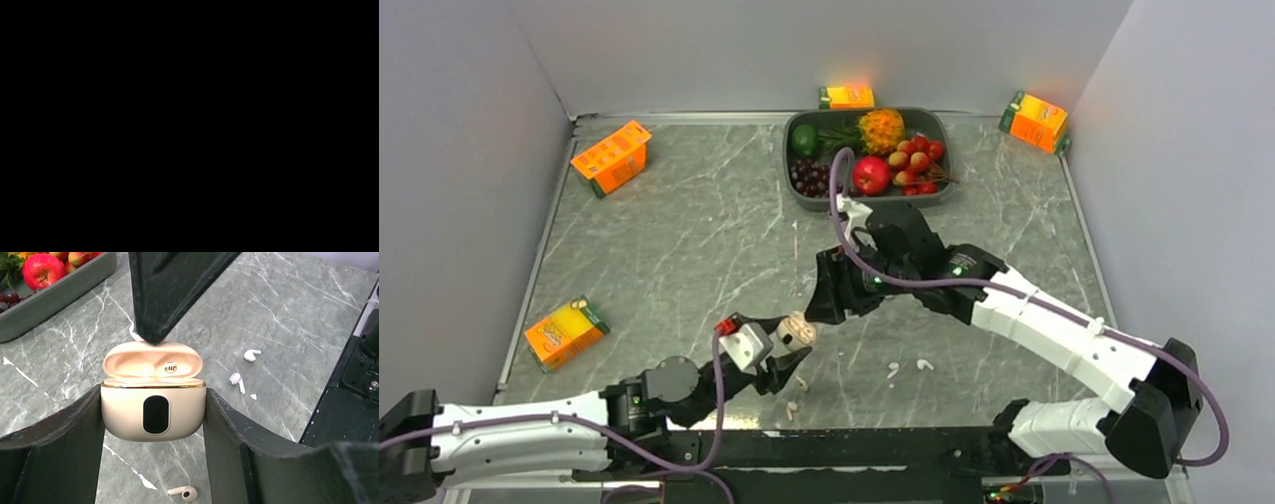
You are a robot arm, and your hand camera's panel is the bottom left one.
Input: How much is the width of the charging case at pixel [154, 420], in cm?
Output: approximately 5 cm
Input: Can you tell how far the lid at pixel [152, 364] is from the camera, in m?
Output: approximately 0.13 m
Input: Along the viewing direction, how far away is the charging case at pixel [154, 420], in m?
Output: approximately 0.12 m
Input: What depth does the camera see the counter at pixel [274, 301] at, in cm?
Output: approximately 48 cm
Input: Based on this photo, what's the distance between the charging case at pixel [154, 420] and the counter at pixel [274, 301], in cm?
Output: approximately 44 cm
